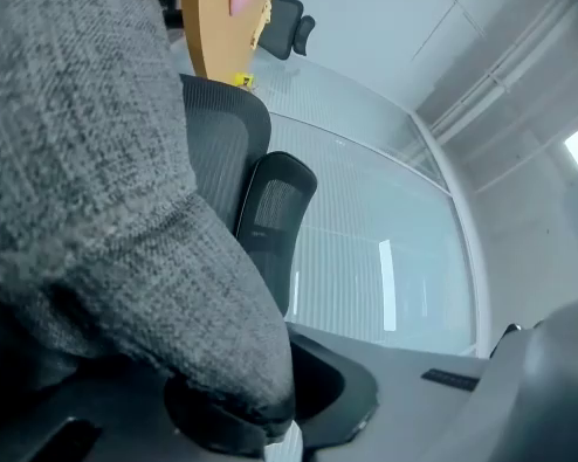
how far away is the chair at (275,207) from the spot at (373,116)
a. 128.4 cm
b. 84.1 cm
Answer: a
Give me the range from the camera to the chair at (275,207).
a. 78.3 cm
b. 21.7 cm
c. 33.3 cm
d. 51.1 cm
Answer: c
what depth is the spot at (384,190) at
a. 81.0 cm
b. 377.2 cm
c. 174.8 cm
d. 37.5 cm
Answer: a
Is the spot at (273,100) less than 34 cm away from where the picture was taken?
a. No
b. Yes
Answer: a
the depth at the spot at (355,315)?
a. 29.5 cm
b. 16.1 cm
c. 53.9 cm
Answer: c
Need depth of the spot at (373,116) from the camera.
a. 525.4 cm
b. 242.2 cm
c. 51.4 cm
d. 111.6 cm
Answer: d
